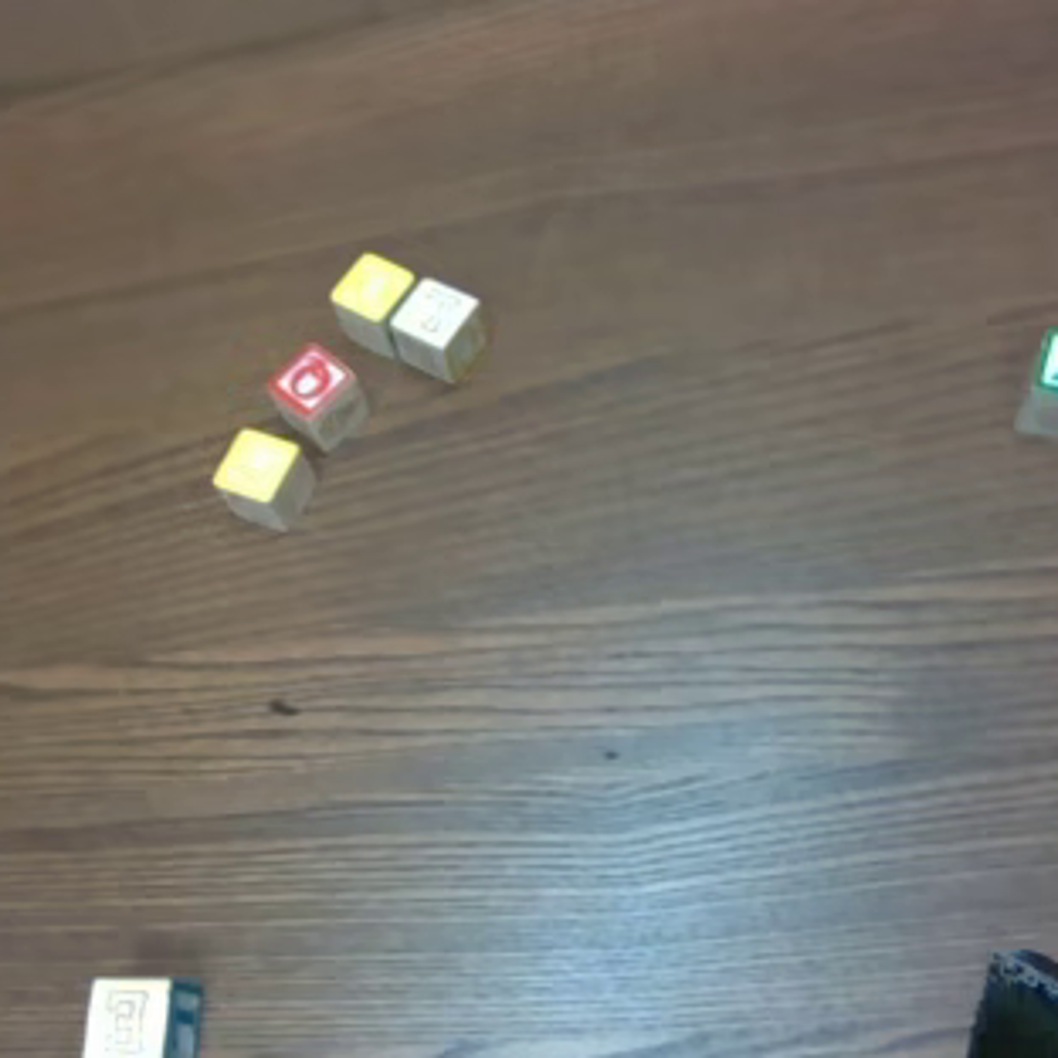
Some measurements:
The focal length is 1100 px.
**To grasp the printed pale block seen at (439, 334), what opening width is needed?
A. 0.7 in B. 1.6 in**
B

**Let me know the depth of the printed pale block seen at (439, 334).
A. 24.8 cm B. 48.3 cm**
B

